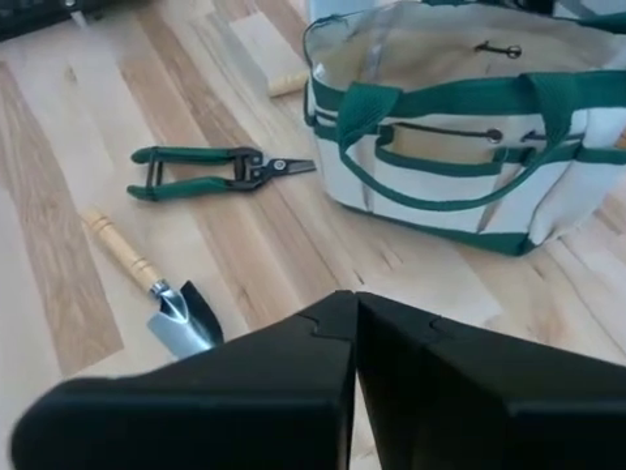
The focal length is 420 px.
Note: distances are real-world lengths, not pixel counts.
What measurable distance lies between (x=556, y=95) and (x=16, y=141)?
45.5 cm

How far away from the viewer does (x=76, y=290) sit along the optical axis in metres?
0.336

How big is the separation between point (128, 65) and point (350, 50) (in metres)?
0.308

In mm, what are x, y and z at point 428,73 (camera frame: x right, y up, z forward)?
(67, 94, 246)

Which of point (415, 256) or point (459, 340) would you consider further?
point (415, 256)

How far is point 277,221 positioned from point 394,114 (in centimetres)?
15.3

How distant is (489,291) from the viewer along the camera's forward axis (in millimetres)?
329

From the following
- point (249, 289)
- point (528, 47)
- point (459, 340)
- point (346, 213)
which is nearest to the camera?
point (459, 340)

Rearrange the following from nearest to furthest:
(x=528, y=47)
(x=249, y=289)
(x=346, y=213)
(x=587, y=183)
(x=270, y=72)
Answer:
(x=528, y=47)
(x=587, y=183)
(x=249, y=289)
(x=346, y=213)
(x=270, y=72)

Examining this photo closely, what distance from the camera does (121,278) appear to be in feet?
1.115

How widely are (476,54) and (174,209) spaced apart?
0.263m

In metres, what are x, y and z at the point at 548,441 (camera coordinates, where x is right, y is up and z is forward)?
(0.022, -0.019, 0.039)

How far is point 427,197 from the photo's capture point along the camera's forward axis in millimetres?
289

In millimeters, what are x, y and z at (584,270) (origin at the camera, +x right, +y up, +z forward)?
(217, -29, 335)

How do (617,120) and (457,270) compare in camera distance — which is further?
(457,270)

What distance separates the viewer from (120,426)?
0.037 meters

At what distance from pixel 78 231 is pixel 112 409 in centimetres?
37.3

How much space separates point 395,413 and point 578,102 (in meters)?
0.224

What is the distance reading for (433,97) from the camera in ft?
0.752

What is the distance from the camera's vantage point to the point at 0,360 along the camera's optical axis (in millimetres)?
311

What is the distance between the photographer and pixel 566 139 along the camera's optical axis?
24.1 cm

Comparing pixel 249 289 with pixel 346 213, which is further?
pixel 346 213

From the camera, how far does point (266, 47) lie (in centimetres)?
46.5
